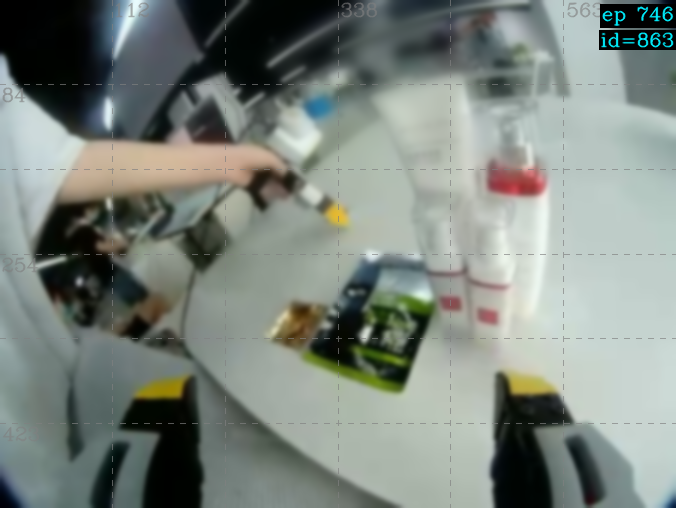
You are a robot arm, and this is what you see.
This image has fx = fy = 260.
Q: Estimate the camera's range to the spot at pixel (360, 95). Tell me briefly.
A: About 189.1 cm from the camera.
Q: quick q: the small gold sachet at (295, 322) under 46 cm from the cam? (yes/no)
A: Yes.
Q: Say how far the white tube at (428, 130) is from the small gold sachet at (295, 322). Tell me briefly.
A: Just about 25.0 cm.
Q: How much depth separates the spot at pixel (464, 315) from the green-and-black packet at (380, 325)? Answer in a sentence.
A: Depth difference is 7.4 cm.
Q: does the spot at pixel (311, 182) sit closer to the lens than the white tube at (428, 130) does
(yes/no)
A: No.
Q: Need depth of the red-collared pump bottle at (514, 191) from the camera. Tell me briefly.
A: 11.6 cm.
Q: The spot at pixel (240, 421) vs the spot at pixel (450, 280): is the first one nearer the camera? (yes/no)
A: No.
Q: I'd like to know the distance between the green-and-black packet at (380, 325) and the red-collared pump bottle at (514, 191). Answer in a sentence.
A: They're about 17.1 cm apart.
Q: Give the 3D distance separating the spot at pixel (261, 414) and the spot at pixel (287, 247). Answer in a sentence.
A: My estimate is 30.6 cm.
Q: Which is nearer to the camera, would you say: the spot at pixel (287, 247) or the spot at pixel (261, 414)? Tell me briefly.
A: The spot at pixel (261, 414), I think.
